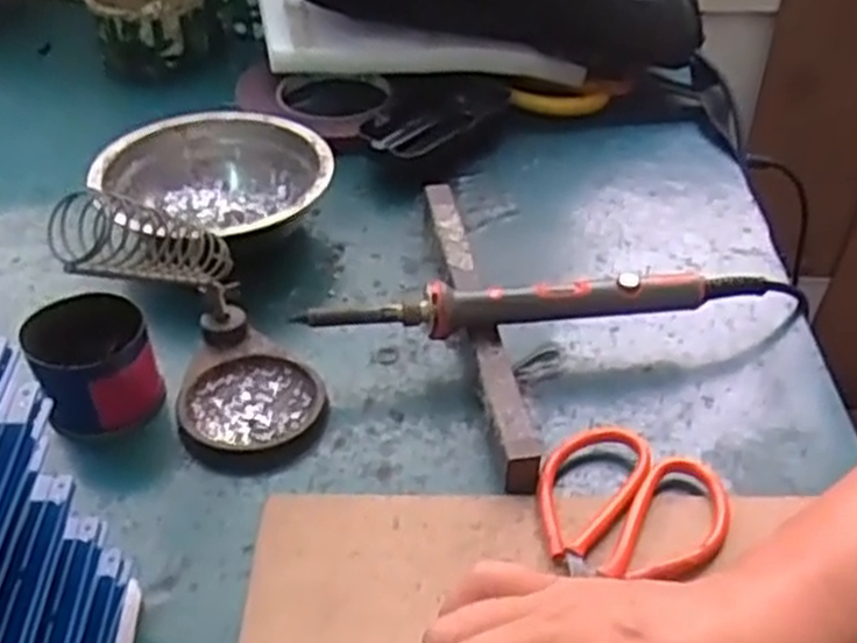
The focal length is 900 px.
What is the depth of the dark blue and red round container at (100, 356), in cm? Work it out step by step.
Endpoints: (71, 296), (114, 434)
Physical size ≈ 6.5 cm
Size in the image = √((114 - 71)² + (434 - 296)²) = 145 px
Distance = focal length · physical size / size in the image = 900 · 6.5 / 145 = 40.3 cm
